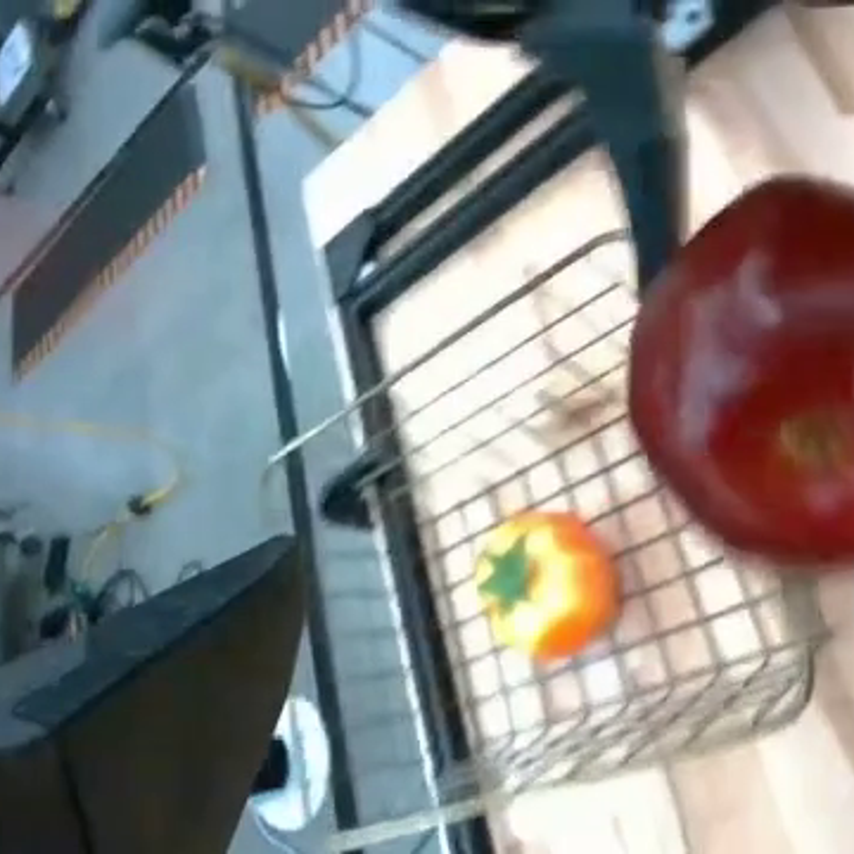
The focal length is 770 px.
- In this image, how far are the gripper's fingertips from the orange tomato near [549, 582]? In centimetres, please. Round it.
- The gap between the jaw tips and the orange tomato near [549, 582] is about 30 cm.
